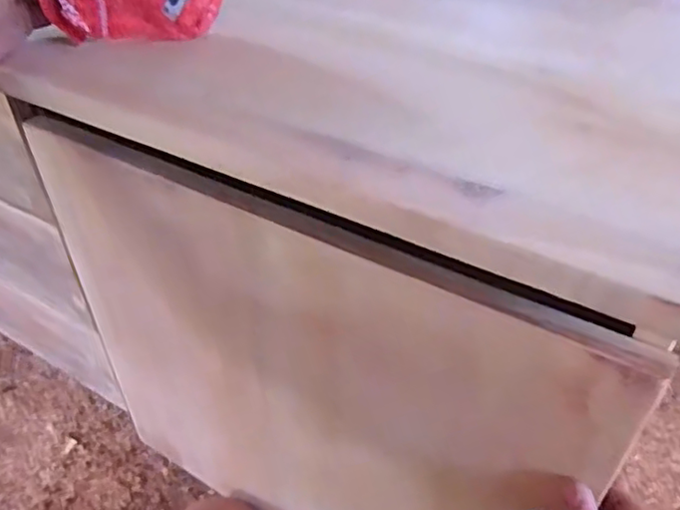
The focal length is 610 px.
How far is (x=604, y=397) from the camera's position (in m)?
0.35

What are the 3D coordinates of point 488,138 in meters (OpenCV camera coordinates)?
(0.091, -0.071, 0.388)

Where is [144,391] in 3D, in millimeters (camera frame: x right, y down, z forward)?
(-243, 169, 734)

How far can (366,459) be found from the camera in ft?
1.72

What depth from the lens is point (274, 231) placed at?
43.4 centimetres

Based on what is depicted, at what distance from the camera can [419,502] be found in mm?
519

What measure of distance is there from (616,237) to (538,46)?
9.91 inches

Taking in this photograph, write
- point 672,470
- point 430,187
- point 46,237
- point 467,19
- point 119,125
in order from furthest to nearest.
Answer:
1. point 672,470
2. point 46,237
3. point 467,19
4. point 119,125
5. point 430,187

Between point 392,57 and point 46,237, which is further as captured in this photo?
point 46,237

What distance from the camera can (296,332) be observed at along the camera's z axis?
1.600ft

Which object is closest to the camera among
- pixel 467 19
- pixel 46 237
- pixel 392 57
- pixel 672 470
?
pixel 392 57

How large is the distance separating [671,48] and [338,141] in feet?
0.95

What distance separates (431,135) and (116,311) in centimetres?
42.6

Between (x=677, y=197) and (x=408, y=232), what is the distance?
0.14 meters

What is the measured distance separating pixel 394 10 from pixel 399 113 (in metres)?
0.20

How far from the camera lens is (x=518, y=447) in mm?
407

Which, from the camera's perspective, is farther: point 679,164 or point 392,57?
point 392,57

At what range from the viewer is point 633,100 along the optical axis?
0.43 meters

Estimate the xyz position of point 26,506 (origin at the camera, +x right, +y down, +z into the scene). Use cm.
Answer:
(-50.1, 40.1, 92.2)

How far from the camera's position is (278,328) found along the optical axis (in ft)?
1.63

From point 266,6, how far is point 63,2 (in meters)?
0.18

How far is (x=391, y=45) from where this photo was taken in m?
0.51

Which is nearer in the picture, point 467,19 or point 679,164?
point 679,164
